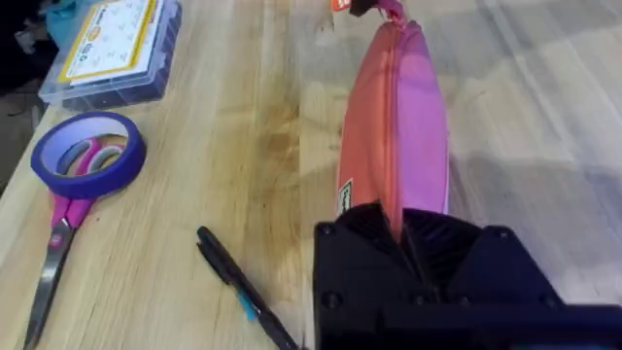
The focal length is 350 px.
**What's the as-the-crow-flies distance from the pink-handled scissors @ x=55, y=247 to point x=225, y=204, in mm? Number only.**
155

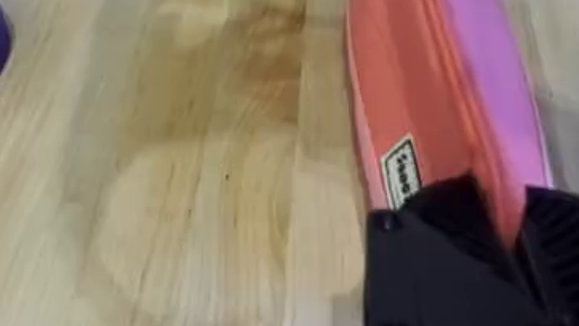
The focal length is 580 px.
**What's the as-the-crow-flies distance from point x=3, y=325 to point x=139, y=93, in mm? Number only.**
127

